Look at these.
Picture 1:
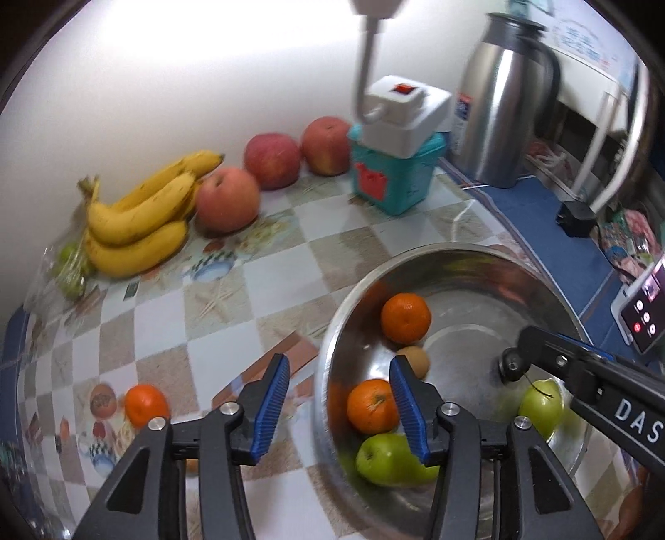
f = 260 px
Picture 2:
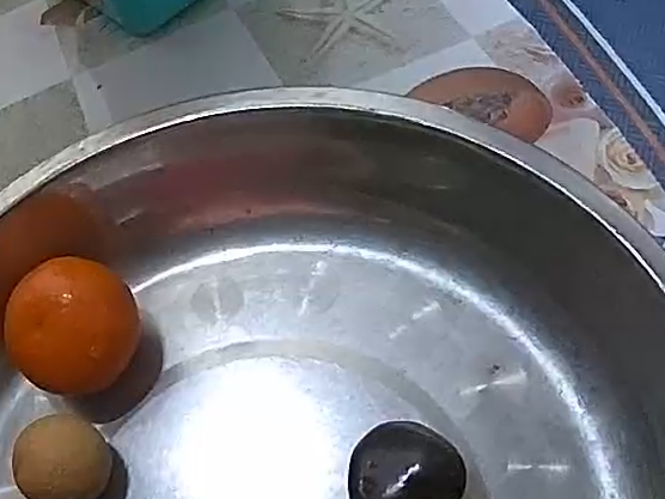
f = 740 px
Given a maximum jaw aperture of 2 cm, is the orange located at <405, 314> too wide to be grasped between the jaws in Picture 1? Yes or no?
Yes
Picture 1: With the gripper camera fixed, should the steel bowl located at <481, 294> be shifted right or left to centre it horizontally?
Left
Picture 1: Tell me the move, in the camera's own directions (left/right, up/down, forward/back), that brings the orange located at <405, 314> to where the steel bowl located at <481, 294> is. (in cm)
Right by 8.4 cm, up by 1.3 cm, forward by 3.3 cm
